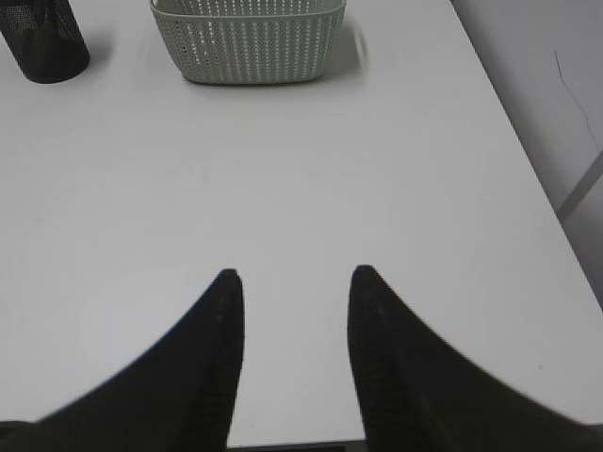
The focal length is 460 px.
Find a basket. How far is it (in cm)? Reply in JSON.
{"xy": [220, 41], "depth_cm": 48.8}
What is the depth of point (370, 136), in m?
0.49
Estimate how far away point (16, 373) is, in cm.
32.8
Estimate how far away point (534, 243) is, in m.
0.40
